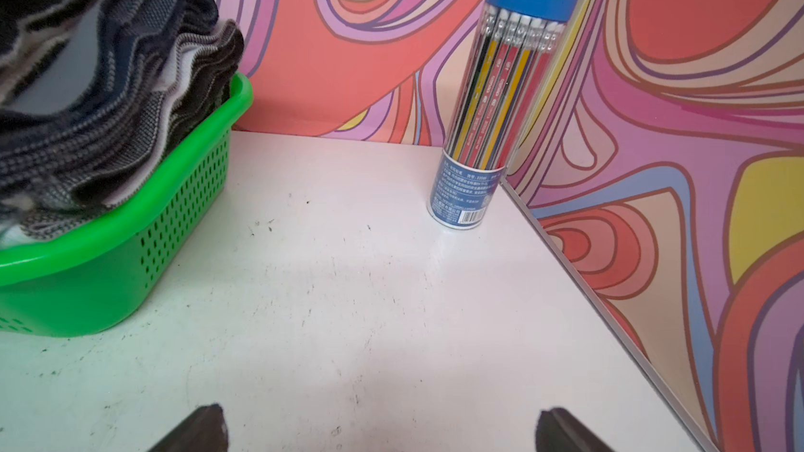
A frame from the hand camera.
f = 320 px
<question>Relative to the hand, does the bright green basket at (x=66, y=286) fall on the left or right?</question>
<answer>Left</answer>
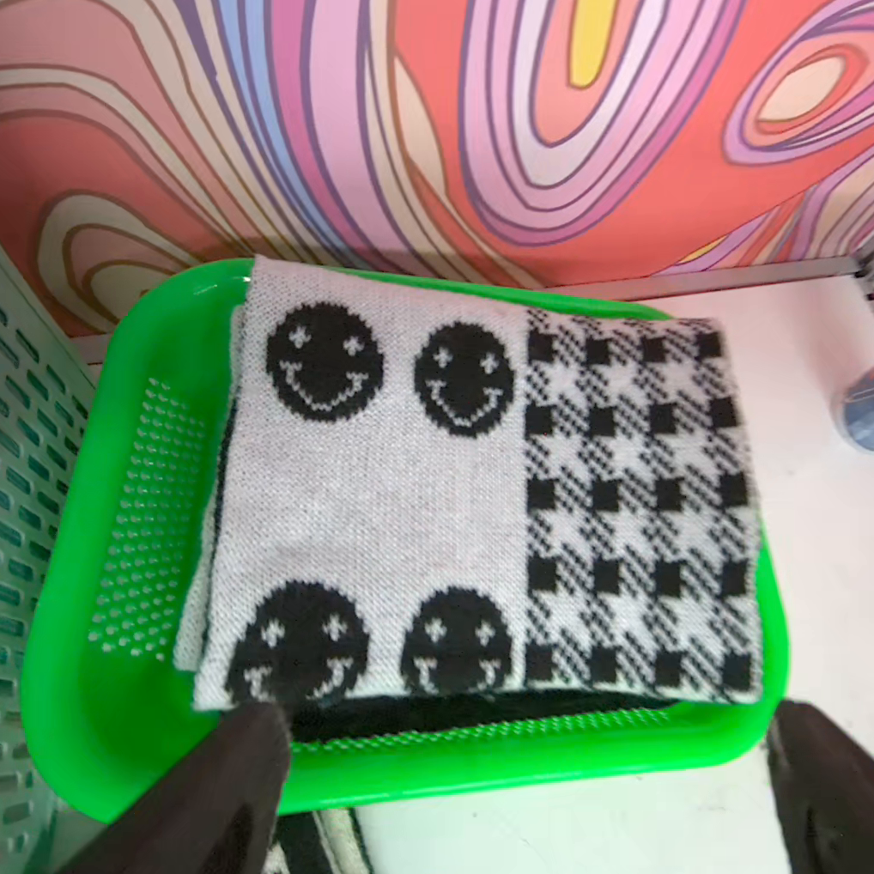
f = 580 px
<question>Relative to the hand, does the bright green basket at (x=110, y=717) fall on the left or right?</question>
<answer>Left</answer>
